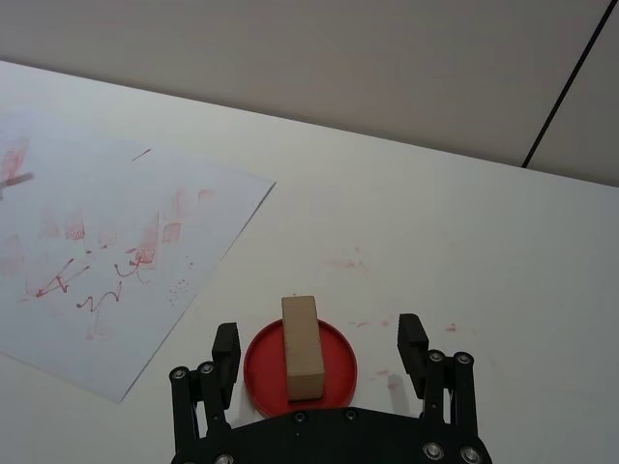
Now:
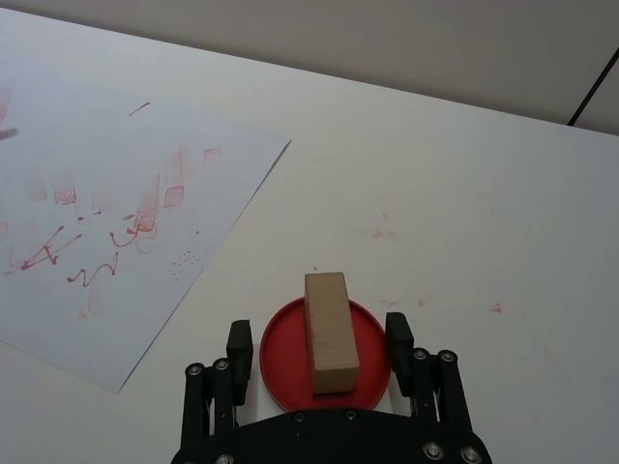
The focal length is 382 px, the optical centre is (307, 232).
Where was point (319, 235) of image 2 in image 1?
[299, 265]
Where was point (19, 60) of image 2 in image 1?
[37, 112]
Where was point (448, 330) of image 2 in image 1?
hidden
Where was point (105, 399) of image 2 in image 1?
[108, 409]
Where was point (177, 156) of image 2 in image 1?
[175, 196]
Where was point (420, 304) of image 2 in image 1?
[385, 325]
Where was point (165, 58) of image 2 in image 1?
[166, 109]
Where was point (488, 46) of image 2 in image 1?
[447, 101]
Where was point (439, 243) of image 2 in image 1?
[404, 271]
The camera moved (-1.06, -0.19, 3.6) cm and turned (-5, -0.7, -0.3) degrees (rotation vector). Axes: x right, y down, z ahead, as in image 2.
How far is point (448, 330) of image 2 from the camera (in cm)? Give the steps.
Match in image 1: hidden, so can't triangulate
Depth ≈ 21.2 cm
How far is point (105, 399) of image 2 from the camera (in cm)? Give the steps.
Match in image 1: (108, 409)
Lens distortion: small
Without the rotation = (108, 409) rotated by (5, 0.7, 0.3) degrees = (120, 368)
Shift in y = 368 - 399 = -31 px
Pixels from centre = 368 - 232 = 136 px
Depth = (focal length × move down - pixels from centre × move ahead) / shift = (382 × (-0.19) - 136 × 3.6) / (-31) = (-72.58 - 489.6) / (-31) = -562.18 / (-31) = 18.1 cm
